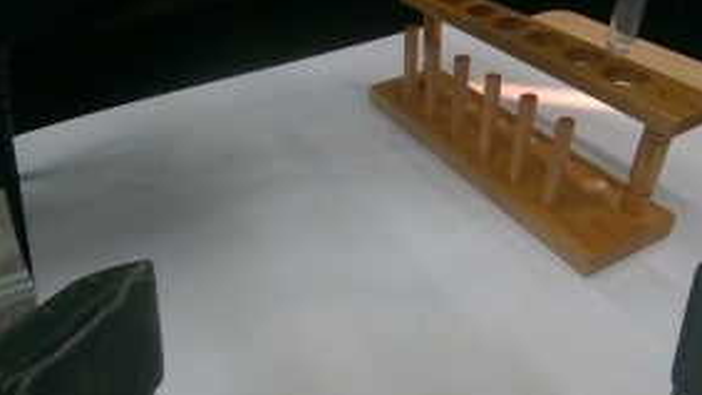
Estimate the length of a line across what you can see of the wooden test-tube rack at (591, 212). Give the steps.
Real span ≈ 10.5 cm
Opposite edges: (497, 202), (568, 35)
Span in the image = √((568 − 497)² + (202 − 35)²) = 181 px
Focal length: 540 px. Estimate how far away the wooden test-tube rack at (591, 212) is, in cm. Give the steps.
Depth = focal length × real span ÷ span in the image = 540 × 10.5 ÷ 181 = 31.3 cm
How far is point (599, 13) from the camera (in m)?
1.451
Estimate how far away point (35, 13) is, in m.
0.268
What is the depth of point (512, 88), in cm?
45.6
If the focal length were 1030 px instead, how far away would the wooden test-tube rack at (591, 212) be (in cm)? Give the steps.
Depth = focal length × real span ÷ span in the image = 1030 × 10.5 ÷ 181 = 59.8 cm
